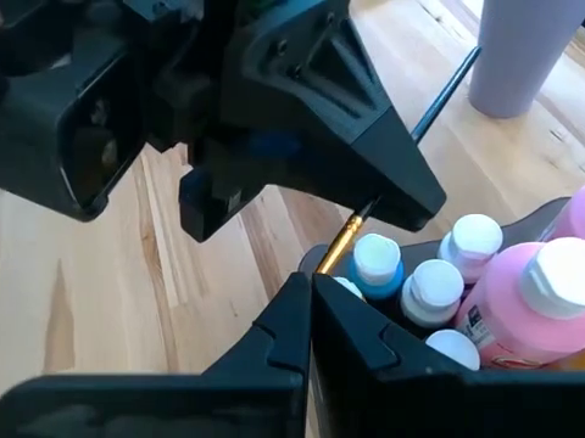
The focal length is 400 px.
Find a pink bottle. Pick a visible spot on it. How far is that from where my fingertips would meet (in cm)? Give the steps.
Where the fingertips would meet: pixel (315, 285), depth ≈ 10.9 cm
Pink bottle: pixel (535, 312), depth ≈ 16.3 cm
Ahead = object depth − fingertip depth = 16.3 − 10.9 = 5.4 cm
Right of the fingertips ≈ 9.7 cm
Down from the fingertips ≈ 2.1 cm
Total distance = √(ahead² + right² + down²) = √(5.4² + 9.7² + 2.1²) = 11.3 cm
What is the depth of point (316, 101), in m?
0.123
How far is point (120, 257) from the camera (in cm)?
39.1
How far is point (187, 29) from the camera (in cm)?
12.4
